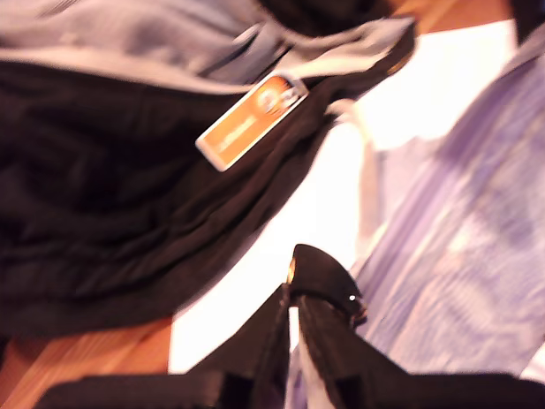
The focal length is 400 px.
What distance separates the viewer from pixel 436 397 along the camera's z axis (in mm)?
52

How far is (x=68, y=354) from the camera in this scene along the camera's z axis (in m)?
0.301

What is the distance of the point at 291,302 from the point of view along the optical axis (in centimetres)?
11.7

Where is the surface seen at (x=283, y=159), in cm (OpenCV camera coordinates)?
(0.8, -3.4, 29.7)

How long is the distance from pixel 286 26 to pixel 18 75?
0.215 m

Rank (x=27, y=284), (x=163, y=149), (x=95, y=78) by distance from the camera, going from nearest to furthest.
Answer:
(x=27, y=284) < (x=95, y=78) < (x=163, y=149)

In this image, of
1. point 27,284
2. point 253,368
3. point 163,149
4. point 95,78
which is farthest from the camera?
point 163,149

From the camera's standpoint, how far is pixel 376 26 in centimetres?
33.9

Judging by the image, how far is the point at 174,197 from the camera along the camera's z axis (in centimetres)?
34.0

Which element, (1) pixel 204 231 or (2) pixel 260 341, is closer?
(2) pixel 260 341

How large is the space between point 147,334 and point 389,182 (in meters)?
0.199

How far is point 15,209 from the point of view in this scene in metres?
0.259

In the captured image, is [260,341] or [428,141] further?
[428,141]

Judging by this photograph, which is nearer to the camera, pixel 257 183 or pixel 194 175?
pixel 257 183

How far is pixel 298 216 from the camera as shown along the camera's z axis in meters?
0.286

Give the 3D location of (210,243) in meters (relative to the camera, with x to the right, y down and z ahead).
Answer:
(-0.044, 0.028, 0.285)

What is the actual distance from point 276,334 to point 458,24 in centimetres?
33.8

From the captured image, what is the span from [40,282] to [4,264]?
26 mm

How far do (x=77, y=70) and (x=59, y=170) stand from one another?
0.237 feet

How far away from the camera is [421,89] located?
1.014 feet

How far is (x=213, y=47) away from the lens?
33.3cm

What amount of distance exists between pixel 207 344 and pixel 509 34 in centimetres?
31.7

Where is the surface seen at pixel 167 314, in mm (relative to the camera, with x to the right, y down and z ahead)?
(-72, 76, 275)
